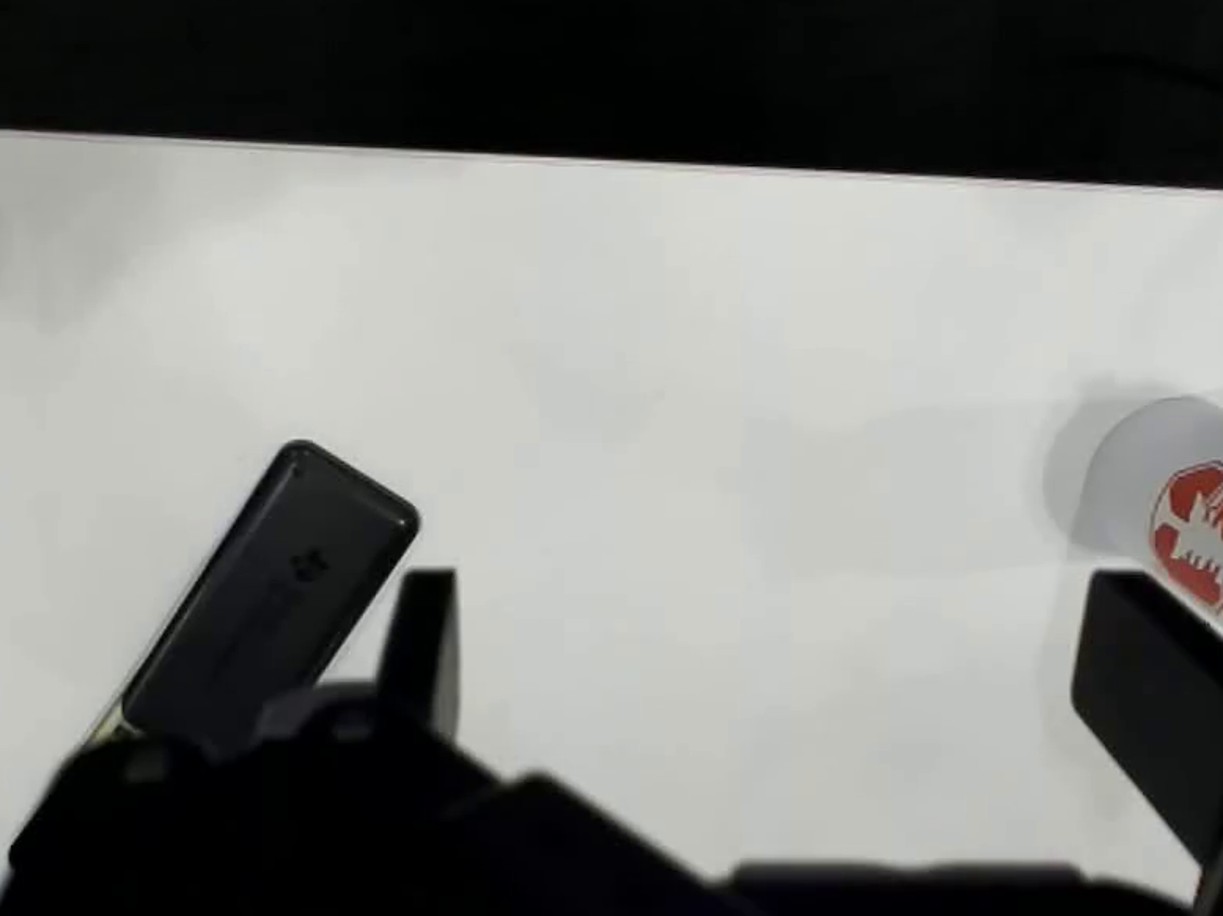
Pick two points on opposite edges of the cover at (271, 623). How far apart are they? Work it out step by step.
True size ≈ 8.4 cm
Edge pixels: (199, 576), (329, 661)
Apparent size = √((329 − 199)² + (661 − 576)²) = 155 px
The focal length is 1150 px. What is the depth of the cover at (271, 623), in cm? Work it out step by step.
Depth = focal length × true size / apparent size = 1150 × 8.4 / 155 = 62.3 cm
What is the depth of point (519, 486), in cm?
62.0
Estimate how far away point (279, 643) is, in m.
0.634
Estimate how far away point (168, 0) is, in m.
1.270
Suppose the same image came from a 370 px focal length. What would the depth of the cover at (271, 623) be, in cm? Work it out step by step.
Depth = focal length × true size / apparent size = 370 × 8.4 / 155 = 20.1 cm
